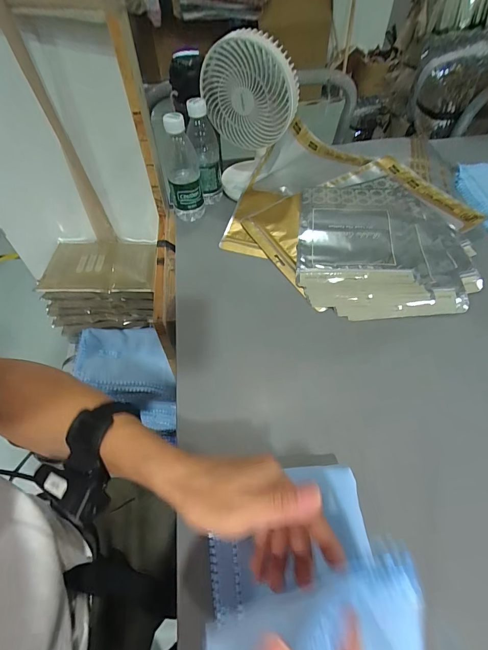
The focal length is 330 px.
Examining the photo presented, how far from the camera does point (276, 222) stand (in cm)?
61.2

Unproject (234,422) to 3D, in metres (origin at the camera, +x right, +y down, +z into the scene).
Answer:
(-0.012, 0.121, 0.414)

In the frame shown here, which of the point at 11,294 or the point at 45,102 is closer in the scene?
the point at 45,102

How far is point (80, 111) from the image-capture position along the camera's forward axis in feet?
1.82

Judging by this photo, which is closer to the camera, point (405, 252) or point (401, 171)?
point (405, 252)

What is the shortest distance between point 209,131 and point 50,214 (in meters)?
0.36

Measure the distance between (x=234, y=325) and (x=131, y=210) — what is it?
385mm

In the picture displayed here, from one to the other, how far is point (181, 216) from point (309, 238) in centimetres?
25.1

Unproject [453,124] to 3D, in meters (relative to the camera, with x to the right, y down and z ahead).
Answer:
(0.518, -0.496, 0.827)

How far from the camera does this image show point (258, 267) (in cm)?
56.8

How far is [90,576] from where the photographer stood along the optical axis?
0.39m

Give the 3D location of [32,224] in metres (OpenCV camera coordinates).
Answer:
(-0.439, -0.209, 0.694)

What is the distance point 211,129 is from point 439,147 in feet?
2.04

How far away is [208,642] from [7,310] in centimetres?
186.0

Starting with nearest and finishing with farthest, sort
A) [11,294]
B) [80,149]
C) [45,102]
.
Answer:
1. [45,102]
2. [80,149]
3. [11,294]

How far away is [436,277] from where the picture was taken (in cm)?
50.8

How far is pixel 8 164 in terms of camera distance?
1.992 feet

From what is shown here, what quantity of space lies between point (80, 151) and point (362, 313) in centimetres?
59.4

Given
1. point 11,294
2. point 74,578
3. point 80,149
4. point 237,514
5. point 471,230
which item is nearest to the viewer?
point 237,514

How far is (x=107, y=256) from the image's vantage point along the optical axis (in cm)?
73.4

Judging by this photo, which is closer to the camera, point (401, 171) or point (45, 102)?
point (45, 102)

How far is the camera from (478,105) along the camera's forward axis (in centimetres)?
78.4

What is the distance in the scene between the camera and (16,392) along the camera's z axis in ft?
1.06
